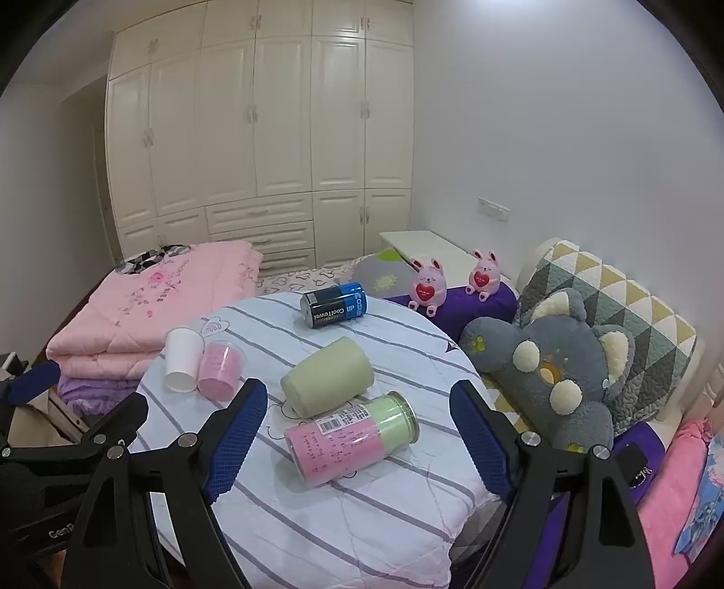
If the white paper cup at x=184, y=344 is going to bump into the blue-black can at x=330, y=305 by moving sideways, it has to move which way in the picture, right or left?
right

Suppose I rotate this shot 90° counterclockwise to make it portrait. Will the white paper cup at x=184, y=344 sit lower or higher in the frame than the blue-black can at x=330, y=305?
lower

